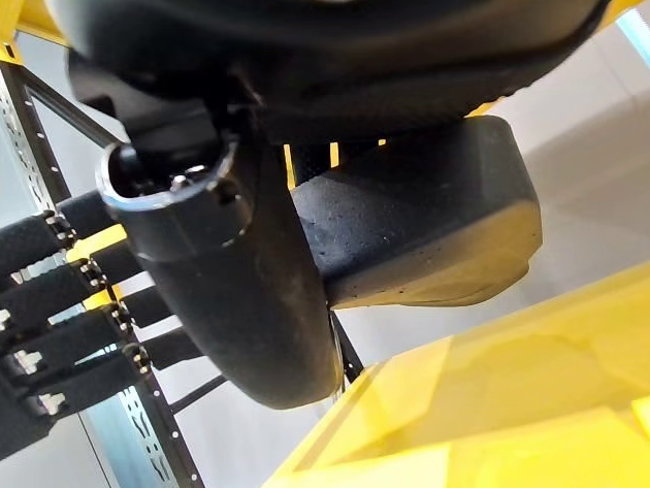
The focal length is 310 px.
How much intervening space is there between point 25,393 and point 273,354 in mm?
137

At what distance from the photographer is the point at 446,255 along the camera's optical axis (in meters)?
0.070

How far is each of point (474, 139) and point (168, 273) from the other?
0.070 metres

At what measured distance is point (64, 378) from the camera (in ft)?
0.451

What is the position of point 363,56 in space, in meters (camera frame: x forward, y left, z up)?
(0.046, -0.006, 0.027)

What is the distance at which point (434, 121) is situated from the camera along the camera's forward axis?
0.210 feet

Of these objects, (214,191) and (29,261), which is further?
(29,261)

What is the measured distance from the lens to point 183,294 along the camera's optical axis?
0.061 m

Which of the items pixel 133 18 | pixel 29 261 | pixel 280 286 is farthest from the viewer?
pixel 29 261

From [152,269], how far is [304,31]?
4.7 cm

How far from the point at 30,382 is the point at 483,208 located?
0.614 feet

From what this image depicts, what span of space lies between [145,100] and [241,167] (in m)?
0.018

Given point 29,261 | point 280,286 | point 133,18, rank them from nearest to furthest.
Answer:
1. point 133,18
2. point 280,286
3. point 29,261

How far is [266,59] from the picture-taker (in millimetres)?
46

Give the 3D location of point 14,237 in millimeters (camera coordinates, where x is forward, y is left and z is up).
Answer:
(135, 135, 3)

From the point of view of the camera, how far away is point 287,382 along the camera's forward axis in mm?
80

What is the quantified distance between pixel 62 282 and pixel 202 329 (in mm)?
114

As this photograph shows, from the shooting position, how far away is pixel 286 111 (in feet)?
0.179

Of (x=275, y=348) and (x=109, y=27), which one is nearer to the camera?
(x=109, y=27)

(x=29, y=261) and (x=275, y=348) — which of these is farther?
(x=29, y=261)

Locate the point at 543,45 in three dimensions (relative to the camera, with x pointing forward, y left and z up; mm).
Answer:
(50, -35, 32)

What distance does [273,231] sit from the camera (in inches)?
2.35

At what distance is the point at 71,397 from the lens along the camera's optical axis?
139 millimetres
